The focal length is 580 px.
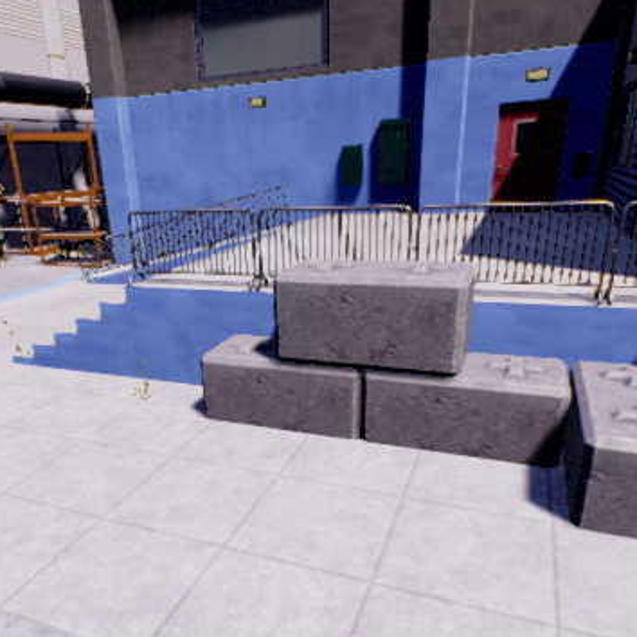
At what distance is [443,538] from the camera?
472 centimetres

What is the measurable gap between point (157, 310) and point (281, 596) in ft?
16.4

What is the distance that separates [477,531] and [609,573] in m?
0.96

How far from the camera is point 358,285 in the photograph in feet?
19.7

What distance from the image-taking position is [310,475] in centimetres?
568

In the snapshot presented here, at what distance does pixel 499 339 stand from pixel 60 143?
79.7 feet

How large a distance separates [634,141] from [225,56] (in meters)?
10.7

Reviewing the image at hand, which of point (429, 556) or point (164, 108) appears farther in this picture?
point (164, 108)

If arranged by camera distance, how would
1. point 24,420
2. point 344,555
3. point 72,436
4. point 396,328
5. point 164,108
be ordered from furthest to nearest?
point 164,108, point 24,420, point 72,436, point 396,328, point 344,555

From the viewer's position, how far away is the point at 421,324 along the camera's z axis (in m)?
5.91

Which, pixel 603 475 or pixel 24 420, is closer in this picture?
pixel 603 475

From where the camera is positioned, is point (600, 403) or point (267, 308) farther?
point (267, 308)

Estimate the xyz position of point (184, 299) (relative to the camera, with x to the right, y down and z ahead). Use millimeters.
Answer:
(-1864, -230, 7852)

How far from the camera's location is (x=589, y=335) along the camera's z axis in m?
6.45

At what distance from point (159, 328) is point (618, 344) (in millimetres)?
5629

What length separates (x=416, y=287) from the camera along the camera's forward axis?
5839 mm

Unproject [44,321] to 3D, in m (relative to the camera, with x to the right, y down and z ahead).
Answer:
(-6.11, 0.08, 12.27)

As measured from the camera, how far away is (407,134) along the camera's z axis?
1600 centimetres

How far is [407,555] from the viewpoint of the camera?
14.8 feet

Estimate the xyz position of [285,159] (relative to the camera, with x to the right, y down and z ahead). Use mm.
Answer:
(-1059, -4447, 17325)

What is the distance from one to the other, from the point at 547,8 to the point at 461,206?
10.1 m

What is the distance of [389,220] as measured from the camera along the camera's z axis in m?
15.0

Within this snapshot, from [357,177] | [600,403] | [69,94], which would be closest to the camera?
[600,403]
